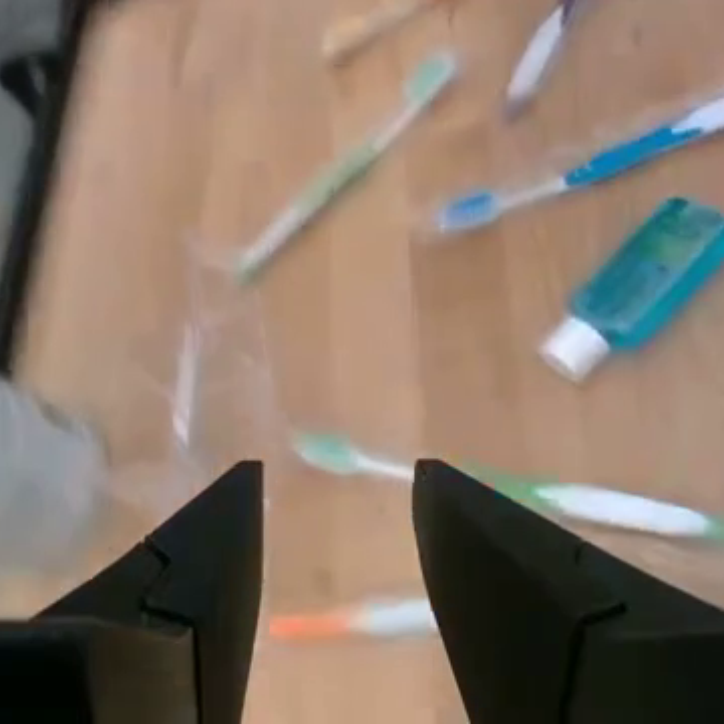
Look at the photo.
### If an object at the centre and the blue handle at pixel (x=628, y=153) were listed from right to left, would the blue handle be listed before or after the centre object?
before

### Would the blue handle get closer to the centre if the camera's view shifted left?
no

